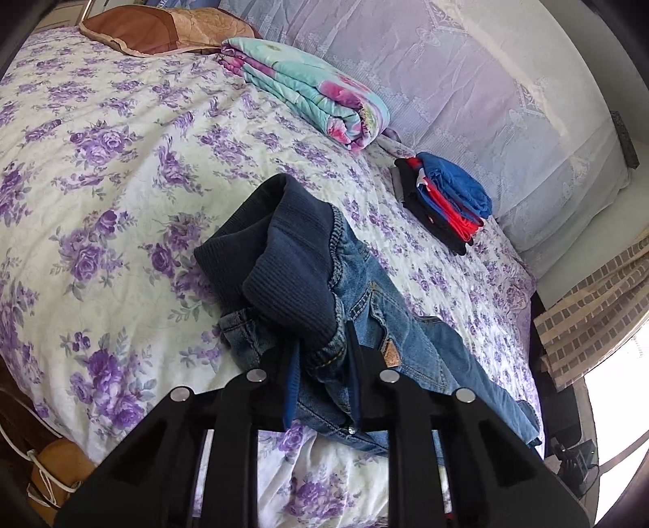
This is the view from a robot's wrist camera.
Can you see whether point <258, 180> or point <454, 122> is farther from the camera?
Farther: point <454, 122>
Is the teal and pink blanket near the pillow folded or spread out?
Folded
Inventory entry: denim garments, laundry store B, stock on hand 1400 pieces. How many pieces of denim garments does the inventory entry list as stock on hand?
The entry lists 1400 pieces in stock.
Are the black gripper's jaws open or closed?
Open
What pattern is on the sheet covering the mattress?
Purple flowers on white
